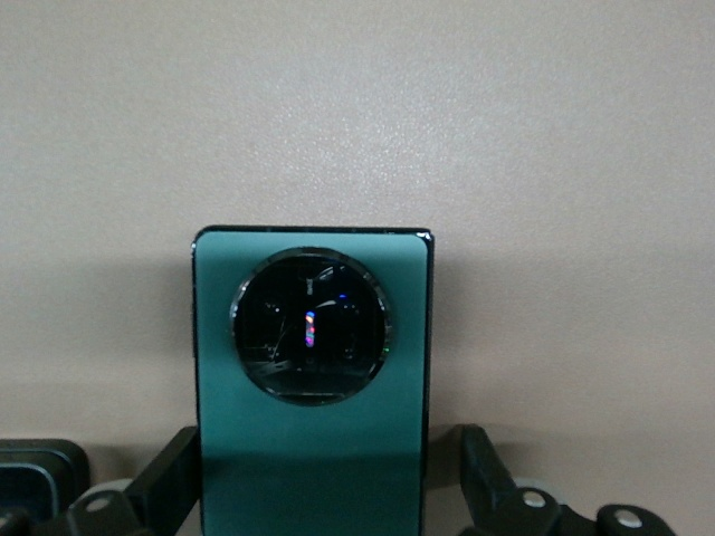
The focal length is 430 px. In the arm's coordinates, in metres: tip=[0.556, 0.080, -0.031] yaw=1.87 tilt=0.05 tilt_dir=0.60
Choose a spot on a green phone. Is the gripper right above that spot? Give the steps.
Green phone: pixel (311, 325)
Where the gripper would land: (333, 436)
Offset right in the picture ≈ -0.004 m
Offset up in the picture ≈ 0.052 m
Picture right, in the arm's axes = (cos(yaw), sin(yaw)) = (cos(1.87), sin(1.87)) = (-0.295, 0.956)
Picture up, in the arm's axes = (-sin(yaw), cos(yaw)) = (-0.956, -0.295)
Move = offset right · picture right + offset up · picture up = -0.004 · (-0.295, 0.956) + 0.052 · (-0.956, -0.295) = (-0.049, -0.019) m
Goal = tip + move = (0.556, 0.080) + (-0.049, -0.019) = (0.507, 0.061) m
Length of the move = √((-0.049)² + (-0.019)²) = 0.053 m
Lined up (within 0.02 m)? 0.053 ≥ 0.02, so no
